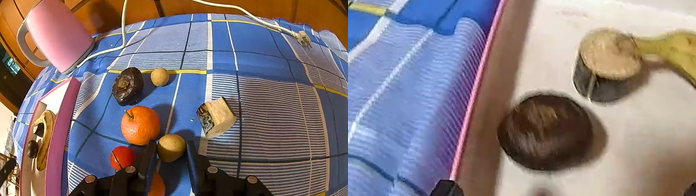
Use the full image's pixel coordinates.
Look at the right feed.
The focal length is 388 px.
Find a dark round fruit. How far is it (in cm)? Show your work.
Pixel: (545, 132)
Endpoints: (524, 168), (574, 100)
Apparent size = √((574 - 524)² + (168 - 100)²) = 84 px
Real size ≈ 4.0 cm
Depth = focal length · real size / apparent size = 388 · 4.0 / 84 = 18.5 cm
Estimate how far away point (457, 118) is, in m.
0.176
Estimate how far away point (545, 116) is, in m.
0.177
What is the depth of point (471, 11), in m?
0.226
